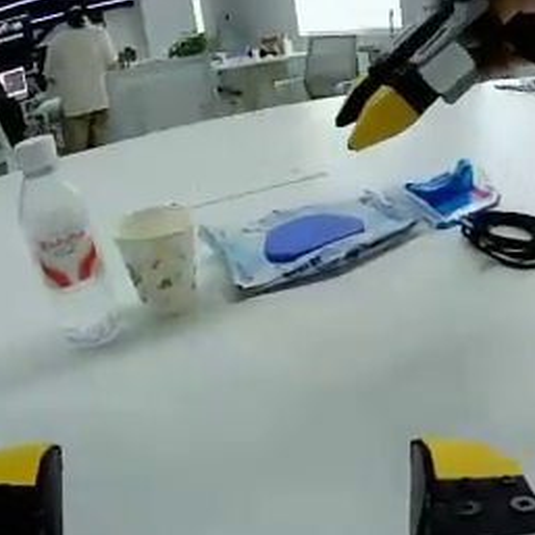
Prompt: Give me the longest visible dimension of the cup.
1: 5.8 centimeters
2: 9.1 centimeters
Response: 2: 9.1 centimeters

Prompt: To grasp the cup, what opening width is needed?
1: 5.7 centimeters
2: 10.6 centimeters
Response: 1: 5.7 centimeters

